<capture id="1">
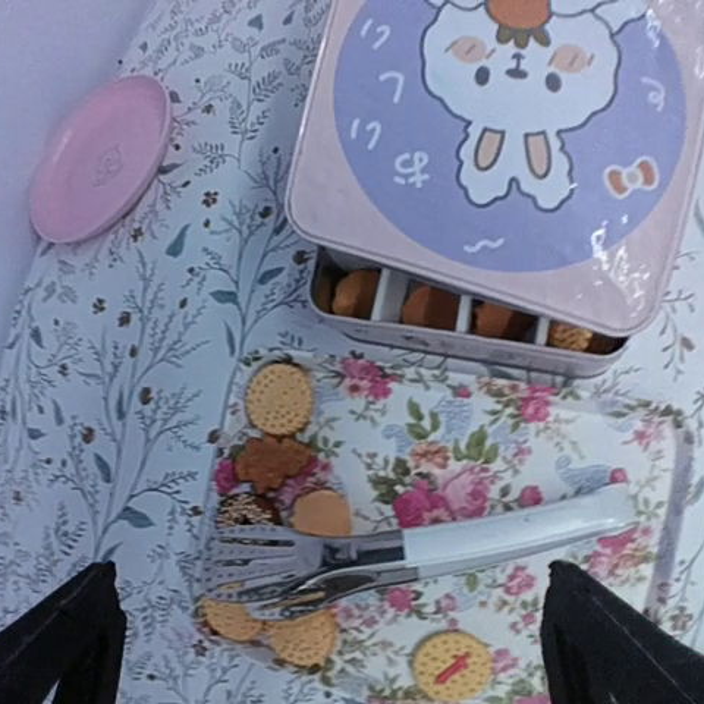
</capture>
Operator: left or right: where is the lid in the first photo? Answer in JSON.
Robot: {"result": "right"}
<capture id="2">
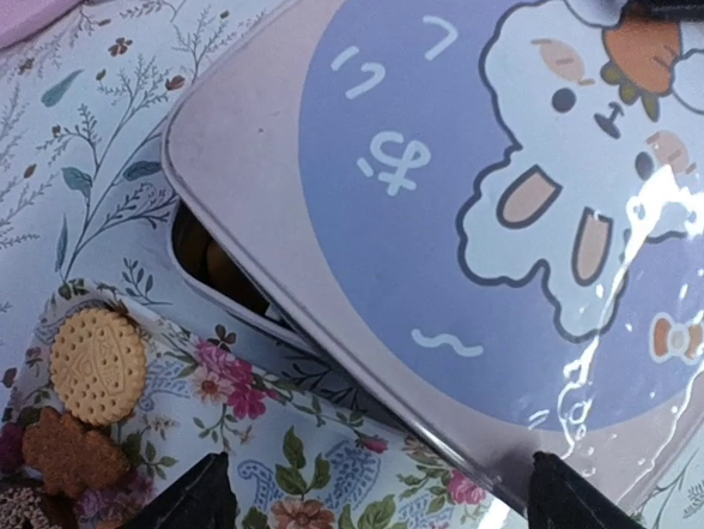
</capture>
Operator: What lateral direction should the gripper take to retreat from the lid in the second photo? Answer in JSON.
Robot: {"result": "left"}
